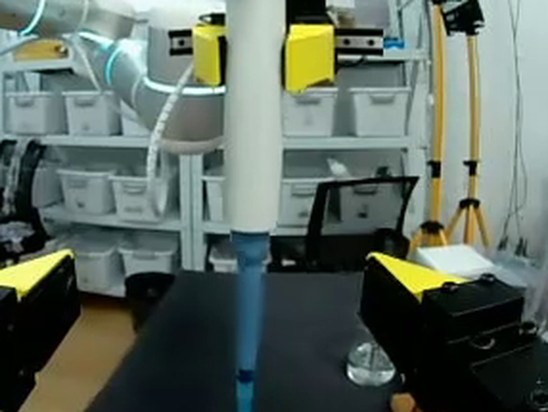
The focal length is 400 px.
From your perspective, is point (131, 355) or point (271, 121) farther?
point (131, 355)

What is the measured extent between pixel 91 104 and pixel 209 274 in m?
1.482

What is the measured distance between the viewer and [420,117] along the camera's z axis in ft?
6.885

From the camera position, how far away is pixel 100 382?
1440 mm

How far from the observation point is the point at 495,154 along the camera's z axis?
7.720 feet

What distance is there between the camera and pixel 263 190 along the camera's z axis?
6.27 inches

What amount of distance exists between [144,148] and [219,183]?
2.203 ft

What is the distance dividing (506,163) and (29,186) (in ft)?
9.133

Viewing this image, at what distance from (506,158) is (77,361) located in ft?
8.789

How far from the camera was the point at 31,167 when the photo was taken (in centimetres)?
165.9

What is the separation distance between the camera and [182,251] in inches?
79.27

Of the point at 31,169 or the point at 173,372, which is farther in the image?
the point at 31,169

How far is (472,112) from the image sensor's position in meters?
1.924

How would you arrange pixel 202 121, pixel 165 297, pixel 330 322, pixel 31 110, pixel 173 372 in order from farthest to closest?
1. pixel 31 110
2. pixel 165 297
3. pixel 330 322
4. pixel 173 372
5. pixel 202 121

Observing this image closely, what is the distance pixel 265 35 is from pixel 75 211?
6.991ft

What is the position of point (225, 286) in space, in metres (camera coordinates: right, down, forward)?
(-0.085, 0.148, 0.726)

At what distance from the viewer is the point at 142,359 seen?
0.477 m

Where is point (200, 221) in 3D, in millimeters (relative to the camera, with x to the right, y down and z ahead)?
(-359, 79, 1975)

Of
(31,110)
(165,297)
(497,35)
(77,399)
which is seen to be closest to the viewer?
(165,297)

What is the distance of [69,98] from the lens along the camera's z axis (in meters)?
1.844

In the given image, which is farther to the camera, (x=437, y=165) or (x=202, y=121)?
(x=437, y=165)

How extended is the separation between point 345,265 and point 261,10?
1523mm

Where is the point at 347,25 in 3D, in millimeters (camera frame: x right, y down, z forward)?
(422, -954, 2018)
